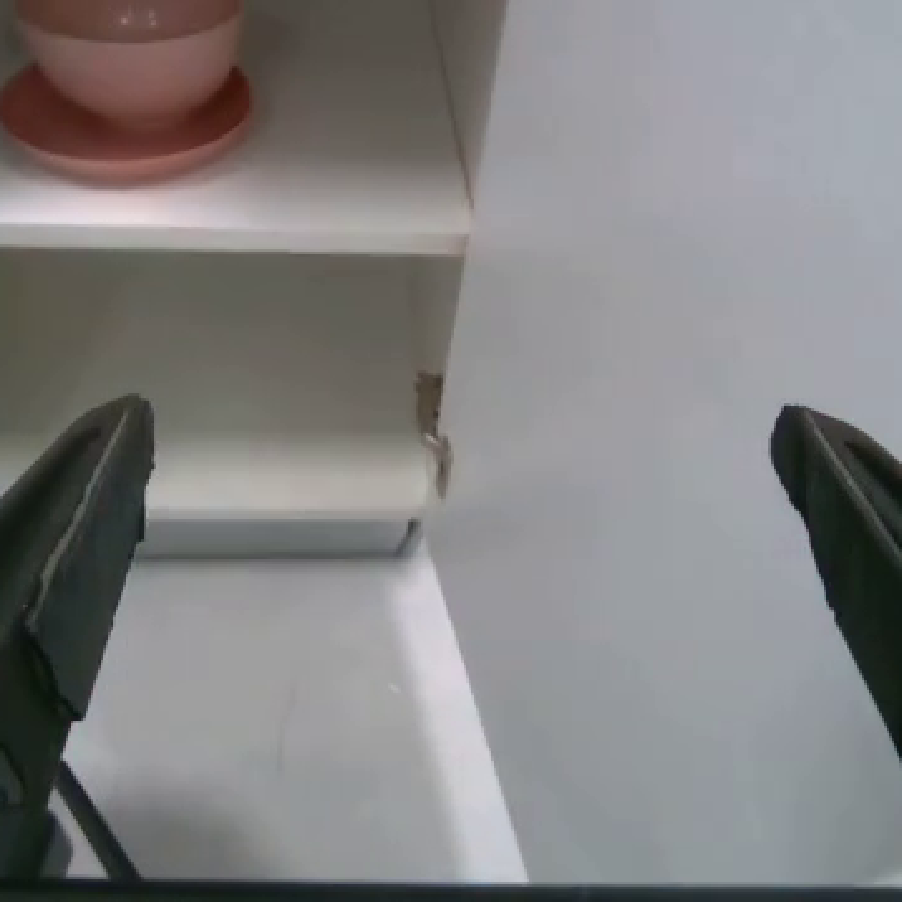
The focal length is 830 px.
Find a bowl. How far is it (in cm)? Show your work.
Location: (139, 81)
Endpoints: (48, 76), (229, 70)
Size in the image = √((229 - 48)² + (76 - 70)²) = 181 px
Real size ≈ 11.2 cm
Distance = focal length × real size / size in the image = 830 × 11.2 / 181 = 51.4 cm
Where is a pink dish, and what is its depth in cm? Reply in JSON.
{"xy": [104, 154], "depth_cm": 50.9}
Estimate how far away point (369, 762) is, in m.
0.71
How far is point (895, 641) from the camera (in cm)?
9.3
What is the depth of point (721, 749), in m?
0.32
